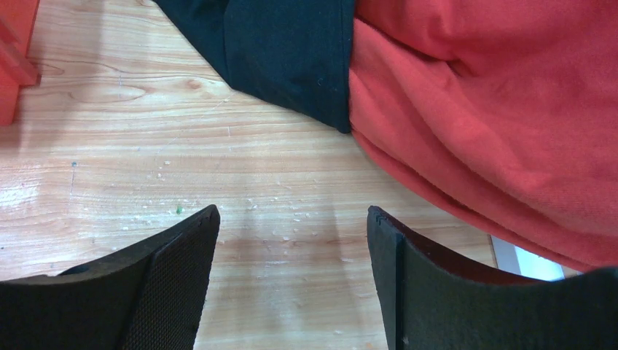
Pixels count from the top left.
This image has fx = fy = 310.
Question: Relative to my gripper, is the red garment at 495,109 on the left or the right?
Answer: right

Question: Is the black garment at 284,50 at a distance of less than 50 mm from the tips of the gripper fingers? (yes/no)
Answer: No.

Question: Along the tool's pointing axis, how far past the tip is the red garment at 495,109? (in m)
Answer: 0.08

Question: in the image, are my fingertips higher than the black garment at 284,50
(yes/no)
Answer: No.

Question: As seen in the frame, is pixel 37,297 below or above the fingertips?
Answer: Below.

